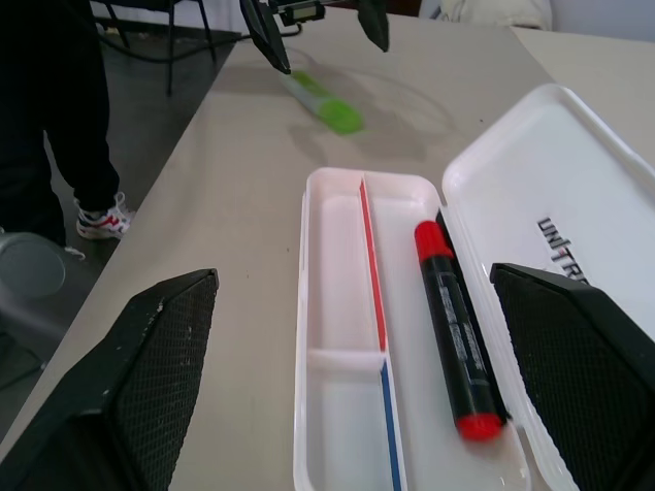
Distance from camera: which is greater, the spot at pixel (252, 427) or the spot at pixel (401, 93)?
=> the spot at pixel (401, 93)
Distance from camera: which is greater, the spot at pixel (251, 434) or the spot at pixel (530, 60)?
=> the spot at pixel (530, 60)
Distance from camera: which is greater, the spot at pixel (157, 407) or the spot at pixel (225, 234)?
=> the spot at pixel (225, 234)
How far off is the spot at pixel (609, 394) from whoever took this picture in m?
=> 0.06 meters
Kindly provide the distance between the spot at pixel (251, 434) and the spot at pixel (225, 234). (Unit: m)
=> 0.12 meters
